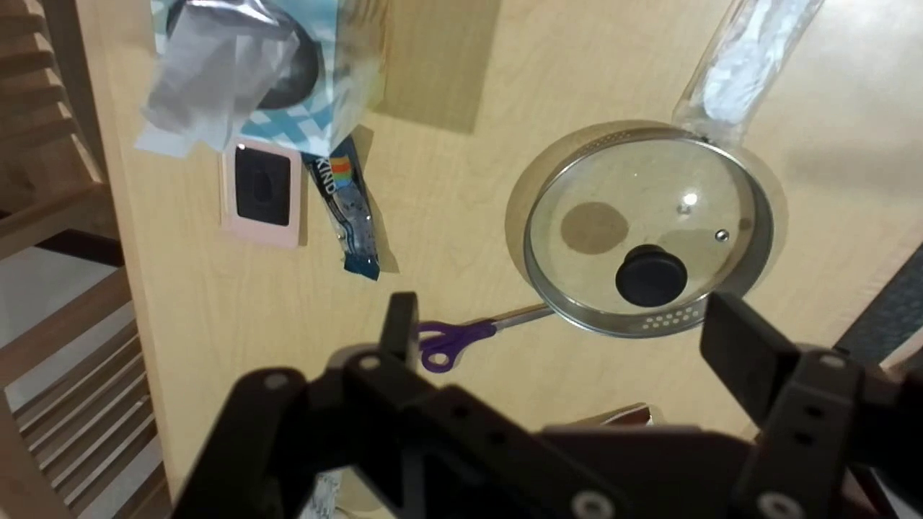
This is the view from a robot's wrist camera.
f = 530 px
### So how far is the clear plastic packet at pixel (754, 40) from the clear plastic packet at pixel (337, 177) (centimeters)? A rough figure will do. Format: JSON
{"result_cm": 35}

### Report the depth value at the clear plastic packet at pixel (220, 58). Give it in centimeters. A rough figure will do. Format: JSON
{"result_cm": 29}

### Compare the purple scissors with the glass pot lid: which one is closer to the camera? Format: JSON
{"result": "glass pot lid"}

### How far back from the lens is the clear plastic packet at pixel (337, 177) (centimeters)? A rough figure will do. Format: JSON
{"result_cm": 48}

